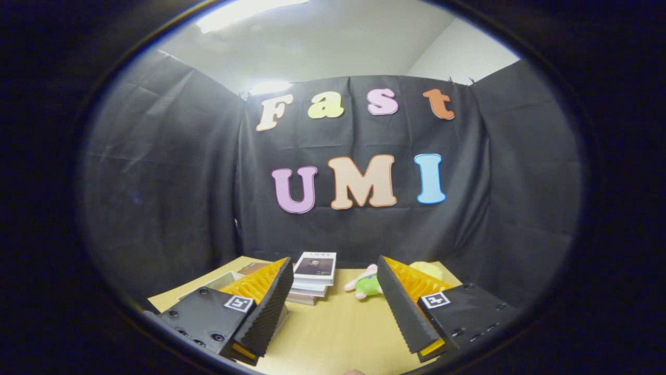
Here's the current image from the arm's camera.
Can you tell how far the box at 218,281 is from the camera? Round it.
0.37 metres.

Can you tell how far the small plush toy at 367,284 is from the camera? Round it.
0.52 metres.

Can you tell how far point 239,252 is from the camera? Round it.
1.05 metres.

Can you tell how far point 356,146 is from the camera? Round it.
0.97 metres.

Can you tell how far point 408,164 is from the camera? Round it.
0.91 metres.

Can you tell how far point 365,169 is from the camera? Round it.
0.96 metres.

